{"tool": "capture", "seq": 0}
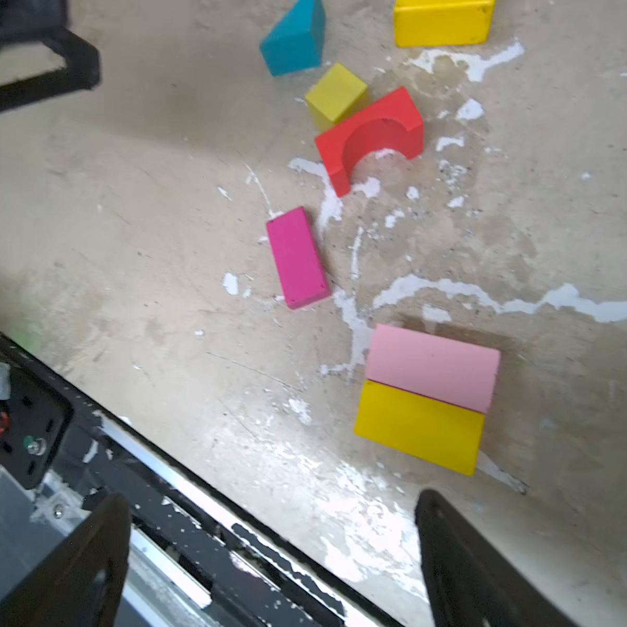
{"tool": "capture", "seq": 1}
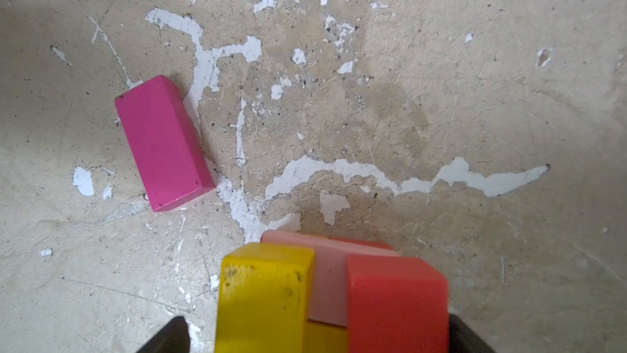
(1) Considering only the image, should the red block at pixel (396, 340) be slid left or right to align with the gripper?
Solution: left
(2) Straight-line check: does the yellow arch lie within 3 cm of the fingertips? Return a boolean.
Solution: true
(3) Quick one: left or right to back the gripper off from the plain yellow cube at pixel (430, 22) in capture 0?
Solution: left
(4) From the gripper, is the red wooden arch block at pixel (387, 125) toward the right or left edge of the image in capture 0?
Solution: right
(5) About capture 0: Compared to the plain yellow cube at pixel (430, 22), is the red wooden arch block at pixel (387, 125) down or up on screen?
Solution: down
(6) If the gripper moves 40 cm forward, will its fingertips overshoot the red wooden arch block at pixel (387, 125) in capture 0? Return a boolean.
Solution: true
